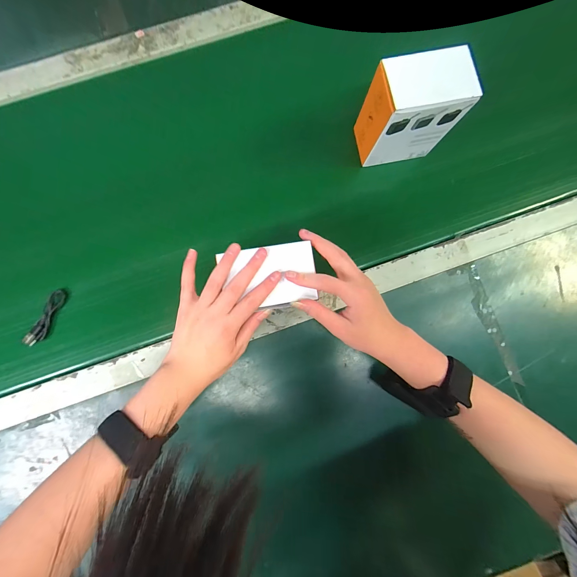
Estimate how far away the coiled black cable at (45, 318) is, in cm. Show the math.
Edges: (65, 289), (29, 346)
Real size ≈ 9.1 cm
Size in the image = √((65 - 29)² + (346 - 289)²) = 67 px
Focal length ≈ 270 px
Distance from the camera = focal length × real size / size in the image = 270 × 9.1 / 67 = 36.7 cm
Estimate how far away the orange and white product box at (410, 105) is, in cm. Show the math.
Edges: (357, 117), (483, 94)
Real size ≈ 16.1 cm
Size in the image = √((483 - 357)² + (117 - 94)²) = 128 px
Distance from the camera = focal length × real size / size in the image = 270 × 16.1 / 128 = 34.0 cm
